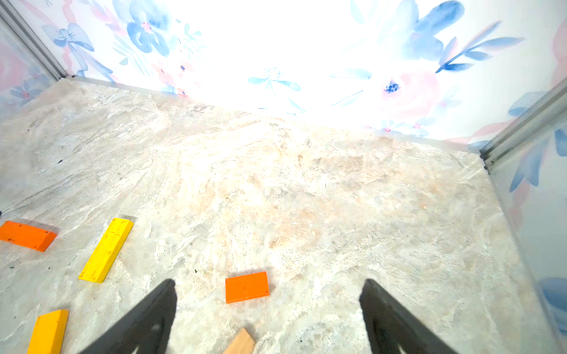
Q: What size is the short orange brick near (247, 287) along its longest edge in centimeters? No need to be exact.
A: 6 centimetres.
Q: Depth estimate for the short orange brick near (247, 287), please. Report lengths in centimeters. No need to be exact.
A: 28 centimetres.
